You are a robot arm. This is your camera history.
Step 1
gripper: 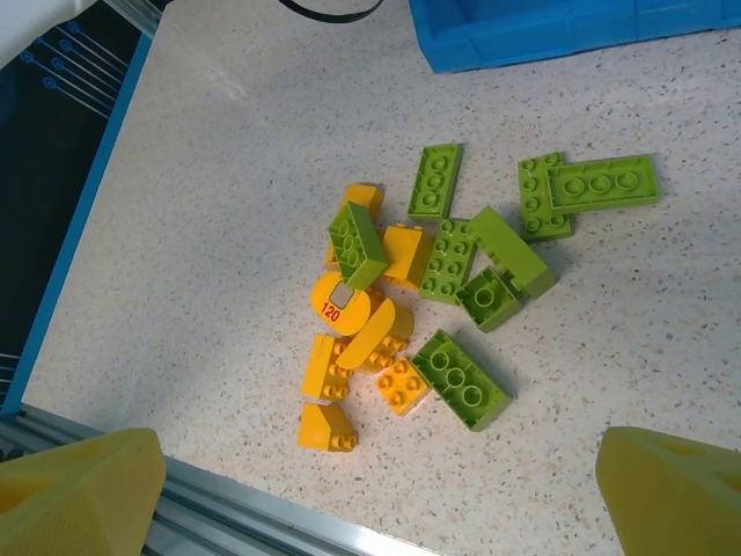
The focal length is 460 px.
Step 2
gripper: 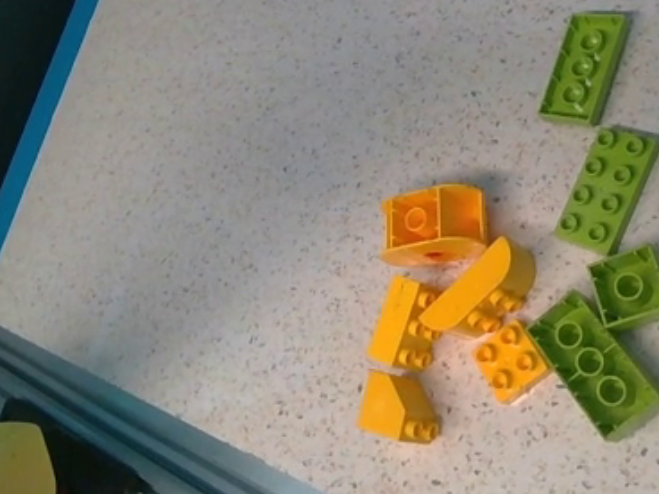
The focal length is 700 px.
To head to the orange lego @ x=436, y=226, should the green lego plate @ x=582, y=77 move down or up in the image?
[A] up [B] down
[B] down
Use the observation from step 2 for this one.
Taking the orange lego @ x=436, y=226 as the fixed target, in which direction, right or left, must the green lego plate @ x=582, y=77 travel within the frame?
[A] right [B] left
[B] left
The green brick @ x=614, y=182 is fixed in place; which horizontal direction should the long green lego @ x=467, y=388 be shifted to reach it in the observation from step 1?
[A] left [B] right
[B] right
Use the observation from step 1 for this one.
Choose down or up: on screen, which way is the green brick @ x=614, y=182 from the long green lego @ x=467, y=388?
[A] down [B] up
[B] up
